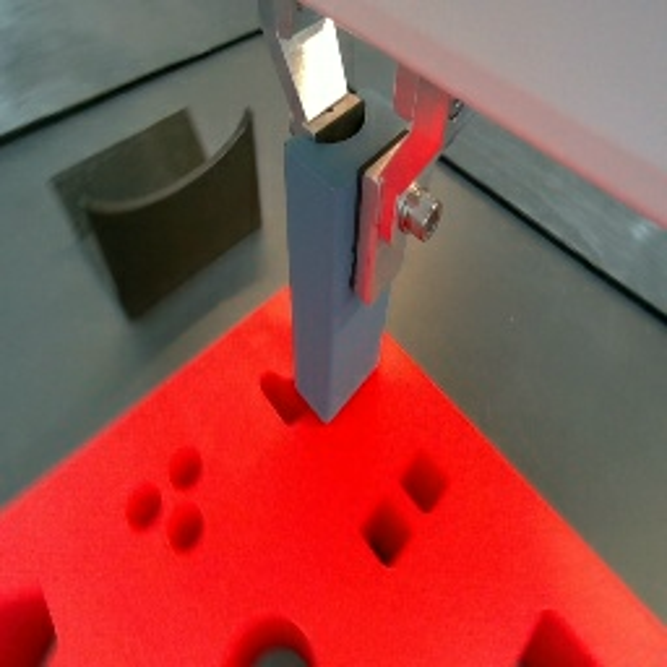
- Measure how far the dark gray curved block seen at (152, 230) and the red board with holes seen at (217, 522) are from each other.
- ~15.9 centimetres
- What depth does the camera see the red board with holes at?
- ~16.8 centimetres
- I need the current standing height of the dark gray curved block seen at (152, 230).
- ~6.5 centimetres
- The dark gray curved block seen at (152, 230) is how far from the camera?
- ~26.3 centimetres
